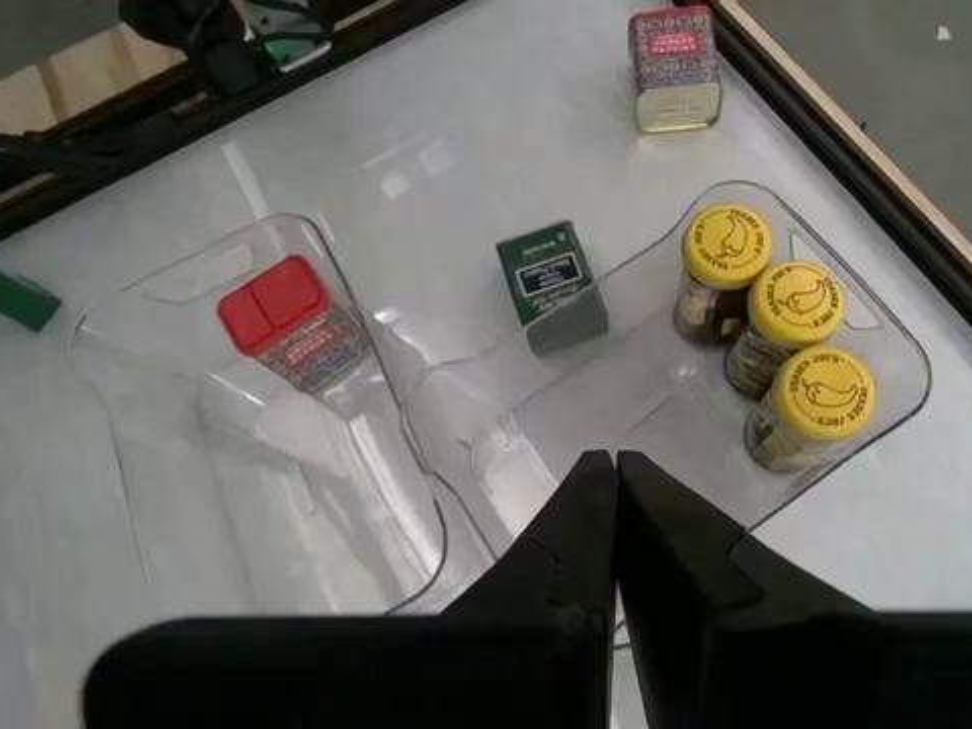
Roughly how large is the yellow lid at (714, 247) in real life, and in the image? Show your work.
Actual span ≈ 4.7 cm
Endpoints: (685, 247), (770, 247)
Span in pixels = 770 − 685 = 85 px
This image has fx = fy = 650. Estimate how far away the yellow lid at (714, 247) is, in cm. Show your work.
Depth = focal length × actual span ÷ span in pixels = 650 × 4.7 ÷ 85 = 35.9 cm
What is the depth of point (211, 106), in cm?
57.8
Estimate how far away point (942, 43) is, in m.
1.527
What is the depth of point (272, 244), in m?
0.538
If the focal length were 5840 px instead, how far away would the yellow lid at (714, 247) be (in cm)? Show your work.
Depth = focal length × actual span ÷ span in pixels = 5840 × 4.7 ÷ 85 = 322.9 cm
